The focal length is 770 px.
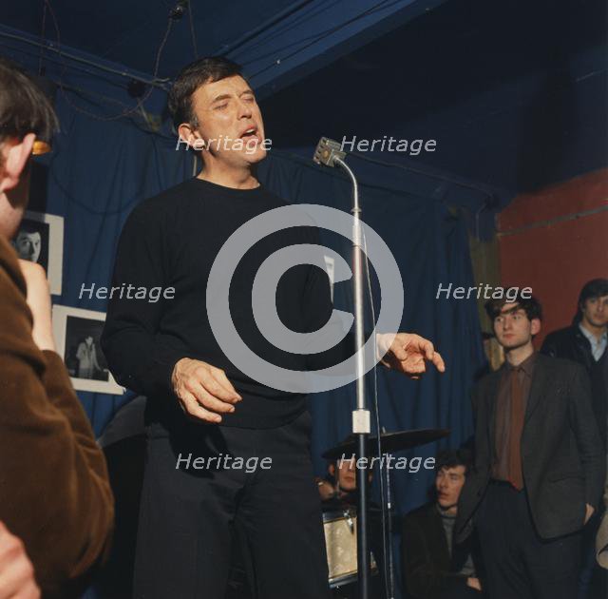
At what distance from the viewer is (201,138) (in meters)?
2.31

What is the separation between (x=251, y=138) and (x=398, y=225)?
4007 mm

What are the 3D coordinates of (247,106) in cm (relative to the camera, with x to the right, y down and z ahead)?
(-17, -59, 233)

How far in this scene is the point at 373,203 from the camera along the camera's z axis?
602 centimetres

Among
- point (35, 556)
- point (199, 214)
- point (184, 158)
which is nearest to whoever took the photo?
point (35, 556)

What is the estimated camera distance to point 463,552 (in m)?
5.15

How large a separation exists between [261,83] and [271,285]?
2813mm

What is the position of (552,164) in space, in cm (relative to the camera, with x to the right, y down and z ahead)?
(203, -111, 627)

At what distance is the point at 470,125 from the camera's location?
18.4 ft

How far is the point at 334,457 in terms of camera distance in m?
4.56

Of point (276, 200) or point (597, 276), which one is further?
point (597, 276)

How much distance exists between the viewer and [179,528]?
1.68 meters

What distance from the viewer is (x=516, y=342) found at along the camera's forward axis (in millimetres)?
4840

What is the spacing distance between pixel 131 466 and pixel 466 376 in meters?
3.32

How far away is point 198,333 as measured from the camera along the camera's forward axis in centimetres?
185

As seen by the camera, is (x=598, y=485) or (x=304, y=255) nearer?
(x=304, y=255)

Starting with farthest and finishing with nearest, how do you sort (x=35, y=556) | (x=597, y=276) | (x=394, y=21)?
(x=597, y=276) > (x=394, y=21) > (x=35, y=556)

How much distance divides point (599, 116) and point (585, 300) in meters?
1.38

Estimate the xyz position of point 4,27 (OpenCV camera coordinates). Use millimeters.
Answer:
(-1642, -1491, 4191)

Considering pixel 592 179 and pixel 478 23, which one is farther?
pixel 592 179

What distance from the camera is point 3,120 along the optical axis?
3.09ft

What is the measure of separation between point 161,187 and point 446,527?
2896 millimetres

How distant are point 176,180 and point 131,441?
5.72ft
